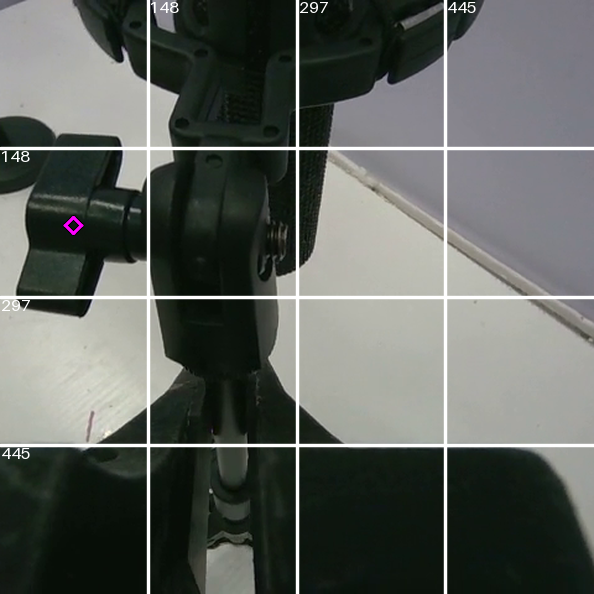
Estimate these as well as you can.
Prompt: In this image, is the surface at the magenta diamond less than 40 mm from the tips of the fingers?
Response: no

